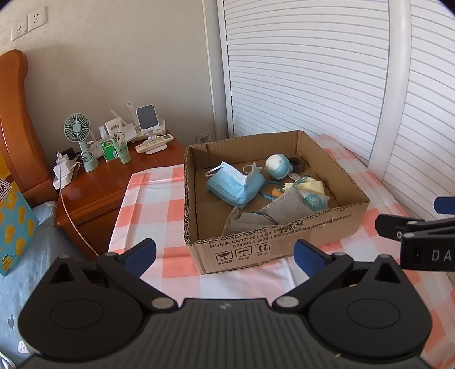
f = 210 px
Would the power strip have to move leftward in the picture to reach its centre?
no
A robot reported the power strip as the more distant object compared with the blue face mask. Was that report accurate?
yes
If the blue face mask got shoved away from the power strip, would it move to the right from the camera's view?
yes
